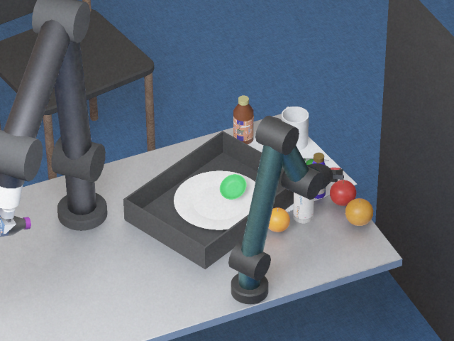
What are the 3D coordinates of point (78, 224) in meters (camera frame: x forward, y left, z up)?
(4.913, 0.402, -0.147)

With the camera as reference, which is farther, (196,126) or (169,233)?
(196,126)

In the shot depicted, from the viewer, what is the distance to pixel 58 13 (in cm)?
447.3

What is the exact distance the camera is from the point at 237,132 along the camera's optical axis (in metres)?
5.190

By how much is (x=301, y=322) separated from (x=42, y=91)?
61.33 inches

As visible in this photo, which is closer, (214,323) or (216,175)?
(214,323)

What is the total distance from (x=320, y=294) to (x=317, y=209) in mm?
784

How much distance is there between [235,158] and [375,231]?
1.607 feet

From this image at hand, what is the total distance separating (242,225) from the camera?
4.855 metres

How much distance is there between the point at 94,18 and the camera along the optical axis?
240.20 inches

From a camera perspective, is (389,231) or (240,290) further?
(389,231)

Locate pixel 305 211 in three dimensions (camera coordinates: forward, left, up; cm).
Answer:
(492.1, -21.2, -11.0)

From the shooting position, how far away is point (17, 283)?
187.85 inches

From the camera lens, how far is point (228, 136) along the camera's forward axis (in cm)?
512.7

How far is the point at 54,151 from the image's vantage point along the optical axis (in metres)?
4.820

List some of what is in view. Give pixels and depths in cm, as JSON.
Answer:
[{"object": "bottle", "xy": [243, 121], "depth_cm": 515.7}]

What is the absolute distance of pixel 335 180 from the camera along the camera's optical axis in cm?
478.0

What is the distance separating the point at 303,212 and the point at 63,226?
655 millimetres
